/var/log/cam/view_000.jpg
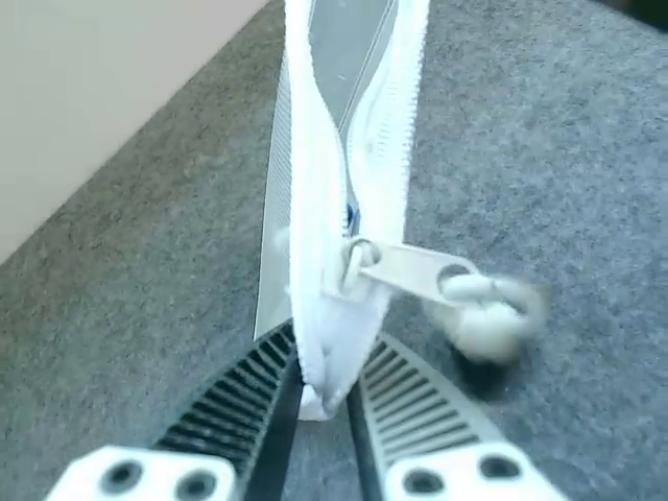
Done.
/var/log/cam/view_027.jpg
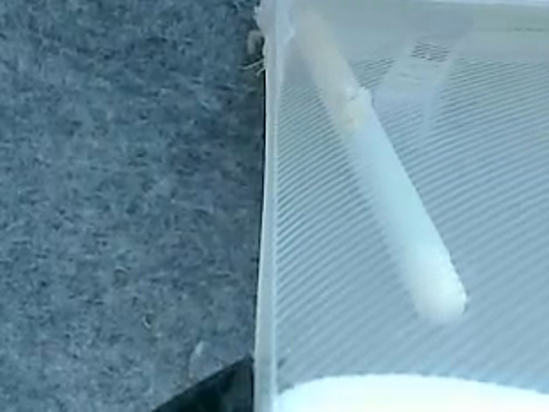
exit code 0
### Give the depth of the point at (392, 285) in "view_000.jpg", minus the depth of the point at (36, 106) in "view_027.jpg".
-17.9 cm.

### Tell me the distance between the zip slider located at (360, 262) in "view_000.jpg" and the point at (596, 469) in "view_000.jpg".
~18.0 cm.

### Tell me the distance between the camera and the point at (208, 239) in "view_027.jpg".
~27.9 cm.

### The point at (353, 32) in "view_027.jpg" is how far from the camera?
~27.0 cm.

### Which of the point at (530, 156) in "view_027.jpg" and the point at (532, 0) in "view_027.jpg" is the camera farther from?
The point at (532, 0) in "view_027.jpg".

